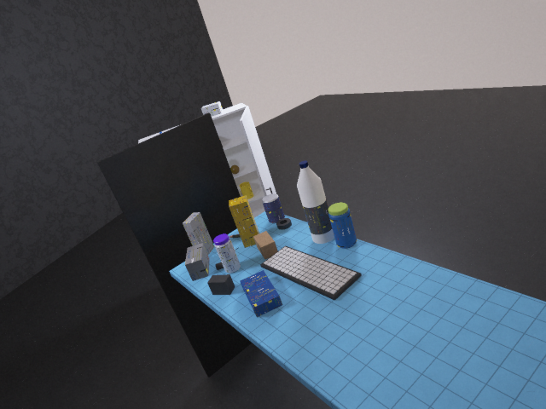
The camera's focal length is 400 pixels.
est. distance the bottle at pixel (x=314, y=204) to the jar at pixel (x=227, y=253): 1.2 ft.
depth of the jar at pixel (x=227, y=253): 4.7 ft.
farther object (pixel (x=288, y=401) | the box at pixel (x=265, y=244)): Pixel (x=288, y=401).
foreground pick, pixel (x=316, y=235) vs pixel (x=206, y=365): Pixel (x=316, y=235).
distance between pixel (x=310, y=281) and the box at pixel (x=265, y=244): 0.9 ft.
